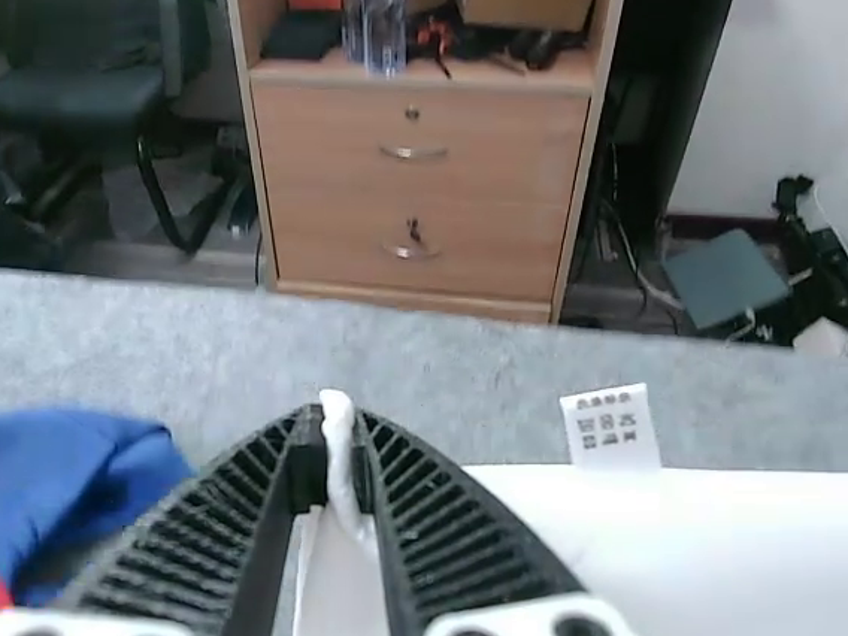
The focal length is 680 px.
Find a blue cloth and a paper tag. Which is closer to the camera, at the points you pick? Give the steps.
Blue cloth: at (30, 475), depth ~ 28.9 cm
Paper tag: at (611, 418), depth ~ 15.0 cm
Depths: 15.0 < 28.9
Answer: paper tag
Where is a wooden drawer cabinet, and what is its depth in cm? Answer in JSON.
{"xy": [411, 176], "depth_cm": 114.5}
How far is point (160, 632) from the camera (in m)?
0.072
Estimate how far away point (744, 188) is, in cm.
151.7
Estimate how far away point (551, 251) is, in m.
1.173
